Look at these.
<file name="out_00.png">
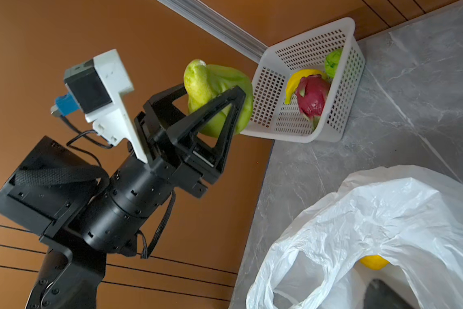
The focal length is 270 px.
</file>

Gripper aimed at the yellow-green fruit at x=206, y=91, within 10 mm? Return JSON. {"answer": false}
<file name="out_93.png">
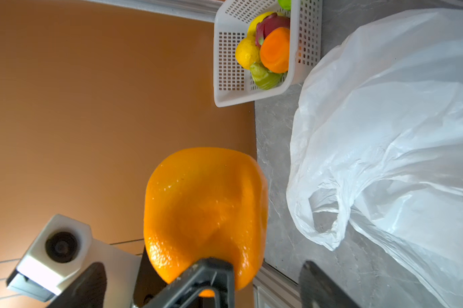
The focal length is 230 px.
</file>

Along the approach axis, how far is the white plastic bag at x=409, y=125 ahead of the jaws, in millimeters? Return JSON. {"answer_mm": 120}
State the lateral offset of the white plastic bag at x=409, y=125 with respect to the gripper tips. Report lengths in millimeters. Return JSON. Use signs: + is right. {"right_mm": 185}
